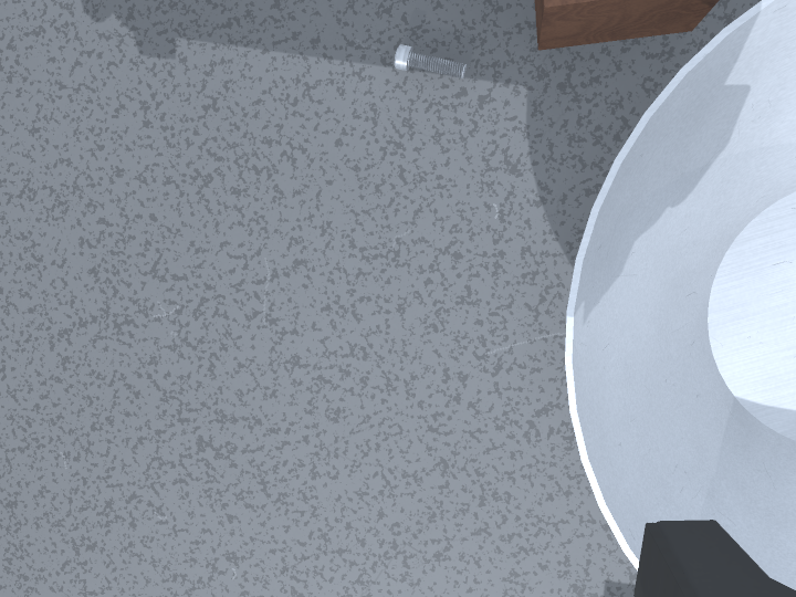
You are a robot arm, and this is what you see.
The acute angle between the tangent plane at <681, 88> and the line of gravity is 28°.
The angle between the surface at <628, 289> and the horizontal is 56°.
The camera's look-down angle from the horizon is 80°.
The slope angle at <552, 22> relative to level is 90°.
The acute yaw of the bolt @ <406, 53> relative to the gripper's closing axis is 15°.
